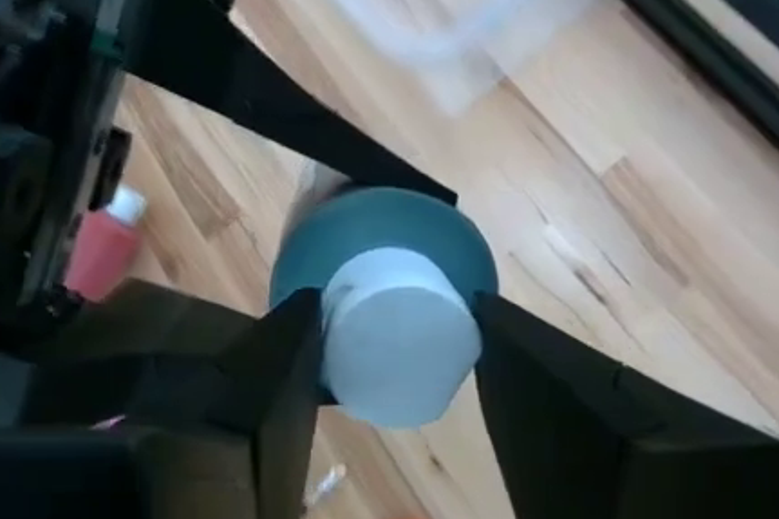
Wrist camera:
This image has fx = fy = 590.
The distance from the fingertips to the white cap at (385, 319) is 1.3 cm.
